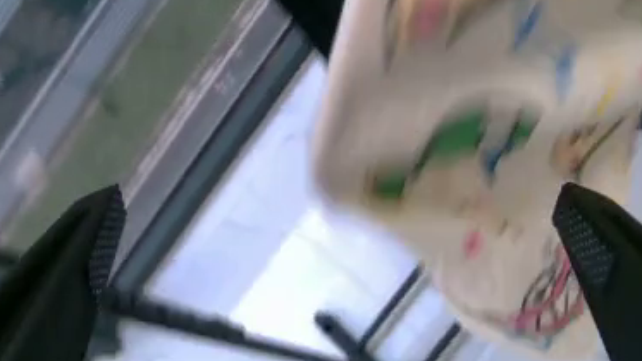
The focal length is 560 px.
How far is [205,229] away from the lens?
4.838 feet

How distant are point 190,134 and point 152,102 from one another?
155 millimetres

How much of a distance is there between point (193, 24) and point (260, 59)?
223mm

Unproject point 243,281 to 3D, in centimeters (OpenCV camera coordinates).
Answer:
(-19.5, 24.7, 134.8)

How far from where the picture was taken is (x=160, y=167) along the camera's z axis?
5.059 ft

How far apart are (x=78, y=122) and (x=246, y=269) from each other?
0.54m

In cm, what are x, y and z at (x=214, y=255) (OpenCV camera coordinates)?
(-28.2, 19.5, 142.6)

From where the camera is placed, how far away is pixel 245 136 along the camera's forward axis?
60.11 inches

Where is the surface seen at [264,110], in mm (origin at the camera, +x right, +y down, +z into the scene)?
(-161, -186, 1526)

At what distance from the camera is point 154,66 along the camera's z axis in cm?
139.8

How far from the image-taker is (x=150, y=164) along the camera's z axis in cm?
151.6

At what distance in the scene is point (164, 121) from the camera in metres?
1.48

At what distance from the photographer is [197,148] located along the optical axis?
62.54 inches

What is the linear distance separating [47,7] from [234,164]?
1.901 ft

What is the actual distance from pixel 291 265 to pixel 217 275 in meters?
0.23

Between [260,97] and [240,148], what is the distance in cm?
15.0

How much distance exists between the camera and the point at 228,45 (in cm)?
152.2

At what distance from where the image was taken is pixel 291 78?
1516 millimetres
